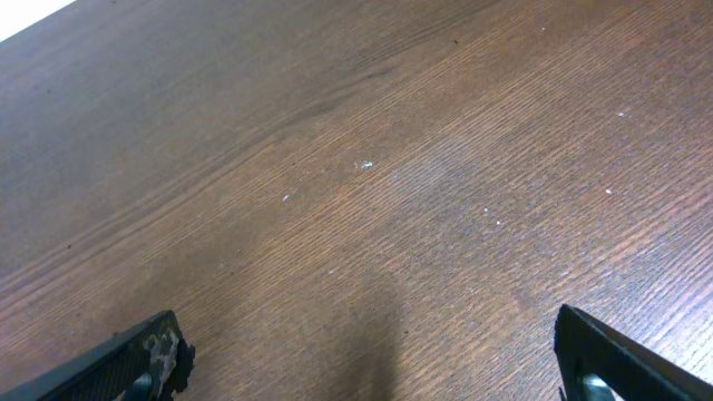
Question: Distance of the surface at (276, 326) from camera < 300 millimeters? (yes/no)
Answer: Yes.

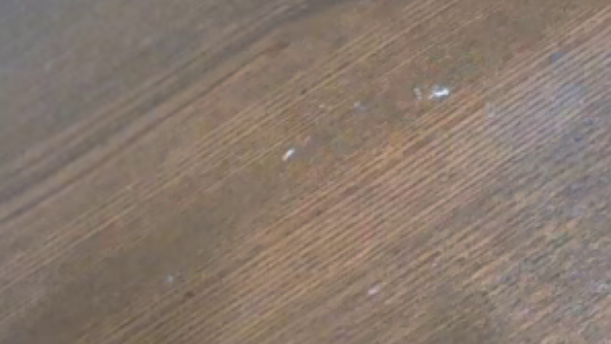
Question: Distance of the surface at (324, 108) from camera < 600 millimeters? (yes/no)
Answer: Yes.

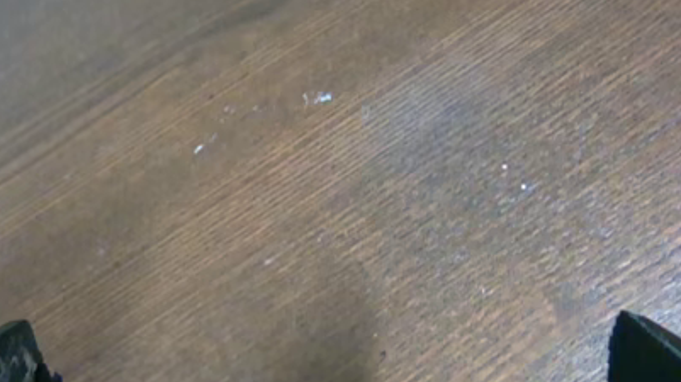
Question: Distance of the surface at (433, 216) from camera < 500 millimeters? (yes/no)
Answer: Yes.

